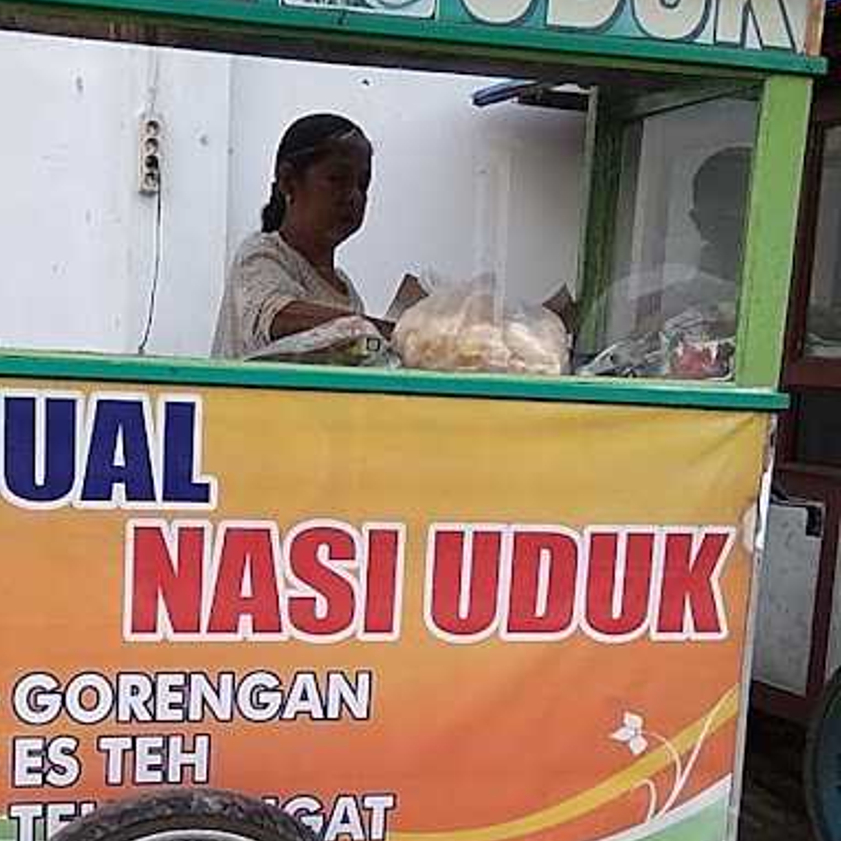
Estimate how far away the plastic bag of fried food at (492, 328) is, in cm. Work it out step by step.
Edges: (392, 330), (570, 338)
Actual size ≈ 32.2 cm
Apparent size = √((570 − 392)² + (338 − 330)²) = 178 px
Focal length ≈ 1650 px
Distance from the camera = focal length × actual size ÷ apparent size = 1650 × 32.2 ÷ 178 = 298.5 cm
